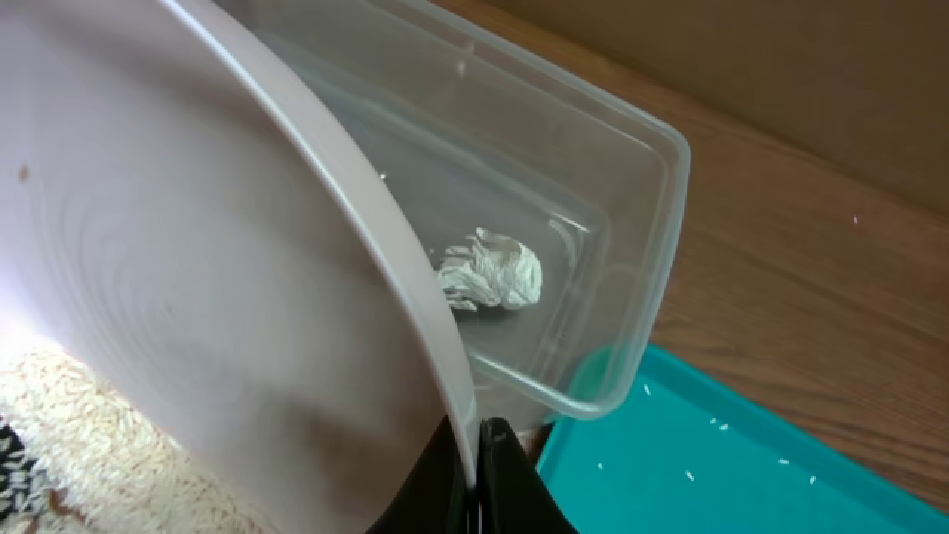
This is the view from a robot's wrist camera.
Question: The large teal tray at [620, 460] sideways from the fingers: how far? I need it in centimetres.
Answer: About 8.5 cm to the right.

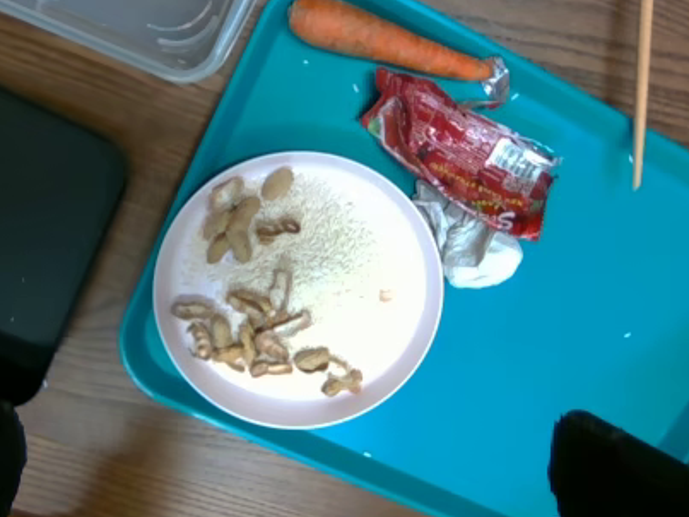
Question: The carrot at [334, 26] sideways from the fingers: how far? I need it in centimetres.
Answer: About 2.6 cm to the right.

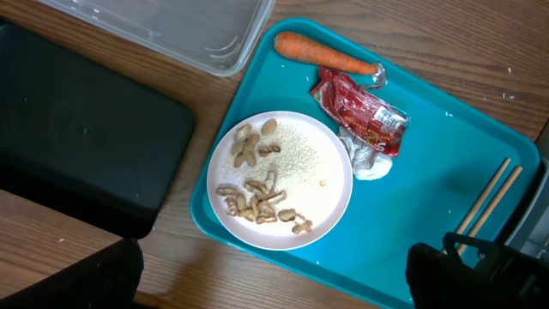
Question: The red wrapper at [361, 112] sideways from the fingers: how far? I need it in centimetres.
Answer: About 10.7 cm to the right.

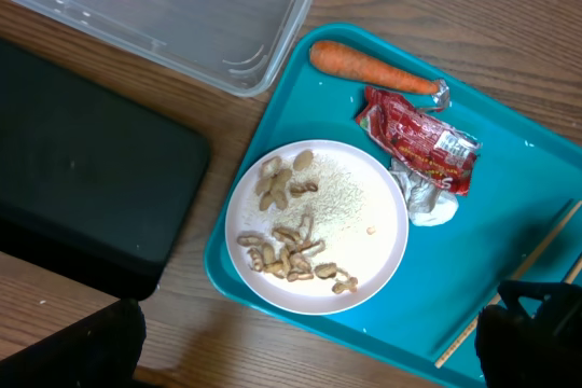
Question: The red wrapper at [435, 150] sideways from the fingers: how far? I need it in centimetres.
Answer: About 12.4 cm to the right.

